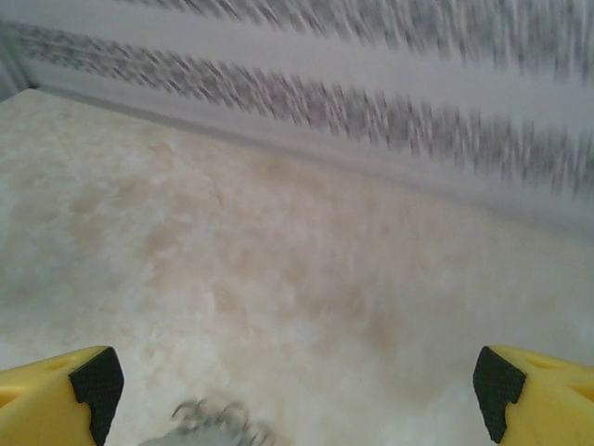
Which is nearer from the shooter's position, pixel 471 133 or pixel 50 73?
pixel 471 133

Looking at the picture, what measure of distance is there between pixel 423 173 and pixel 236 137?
297 mm

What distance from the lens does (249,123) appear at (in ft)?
1.939

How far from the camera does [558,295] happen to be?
395mm

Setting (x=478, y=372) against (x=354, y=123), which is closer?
(x=478, y=372)

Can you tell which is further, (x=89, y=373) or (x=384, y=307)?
(x=384, y=307)

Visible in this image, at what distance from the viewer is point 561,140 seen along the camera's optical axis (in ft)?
1.381

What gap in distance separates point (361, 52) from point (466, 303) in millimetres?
319

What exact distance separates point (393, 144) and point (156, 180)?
1.124 feet

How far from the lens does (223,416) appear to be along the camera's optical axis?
315mm

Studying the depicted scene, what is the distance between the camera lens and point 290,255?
0.431 meters

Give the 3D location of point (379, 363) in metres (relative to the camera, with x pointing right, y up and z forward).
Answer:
(0.078, -0.130, 0.346)

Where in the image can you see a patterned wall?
[371, 111]

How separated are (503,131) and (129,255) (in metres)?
0.475

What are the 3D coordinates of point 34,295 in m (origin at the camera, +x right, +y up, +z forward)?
(-0.288, -0.075, 0.396)

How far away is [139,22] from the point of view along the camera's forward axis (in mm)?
549

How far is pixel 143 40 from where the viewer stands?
0.568 metres

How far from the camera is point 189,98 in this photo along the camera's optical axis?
610 millimetres

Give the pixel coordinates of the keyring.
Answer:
(218, 428)
